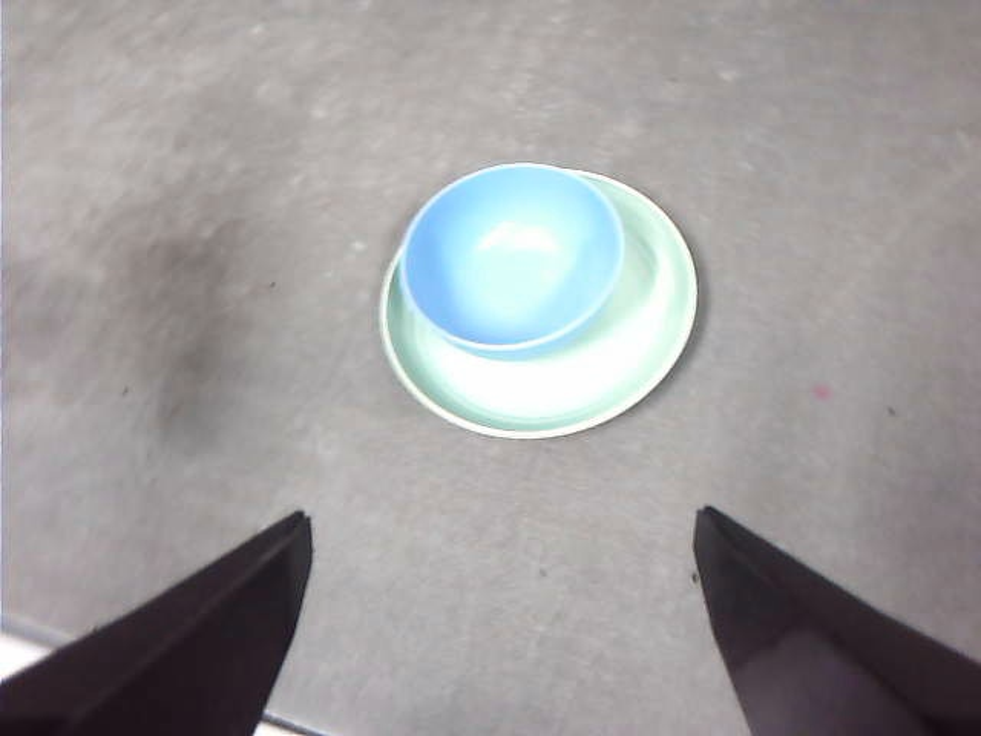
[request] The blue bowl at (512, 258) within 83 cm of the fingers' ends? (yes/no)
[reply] Yes.
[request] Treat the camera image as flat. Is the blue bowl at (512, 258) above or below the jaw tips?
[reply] Above.
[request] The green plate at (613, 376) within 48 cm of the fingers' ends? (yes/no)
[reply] Yes.
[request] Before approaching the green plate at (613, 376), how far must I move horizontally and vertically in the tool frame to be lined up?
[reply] Right by 6.8 cm and down by 8.8 cm.
